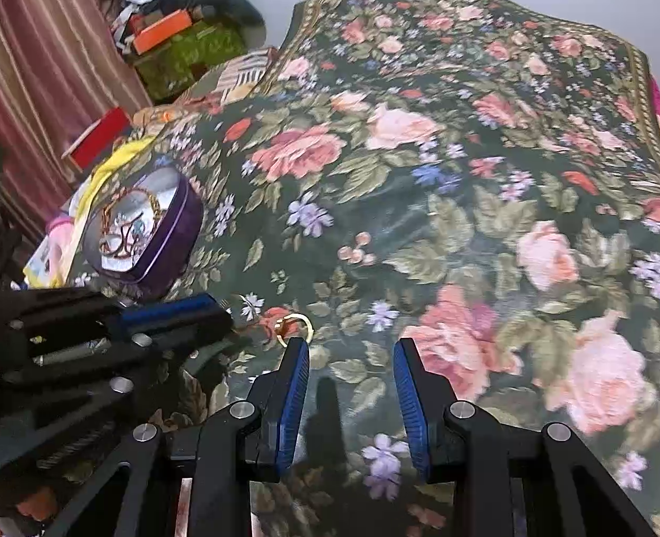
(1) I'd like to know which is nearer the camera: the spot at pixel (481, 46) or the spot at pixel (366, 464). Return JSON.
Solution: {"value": "spot at pixel (366, 464)"}
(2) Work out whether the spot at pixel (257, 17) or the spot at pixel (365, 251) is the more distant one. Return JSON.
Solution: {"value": "spot at pixel (257, 17)"}
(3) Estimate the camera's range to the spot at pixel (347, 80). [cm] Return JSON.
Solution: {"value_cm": 44.2}
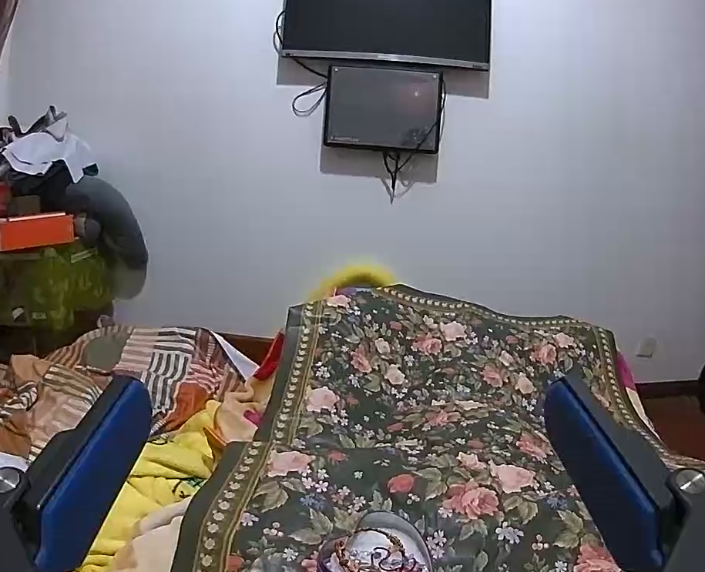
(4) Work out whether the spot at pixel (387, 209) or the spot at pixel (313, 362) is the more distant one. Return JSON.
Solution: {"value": "spot at pixel (387, 209)"}
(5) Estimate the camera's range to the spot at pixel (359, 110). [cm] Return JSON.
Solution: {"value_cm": 150.2}
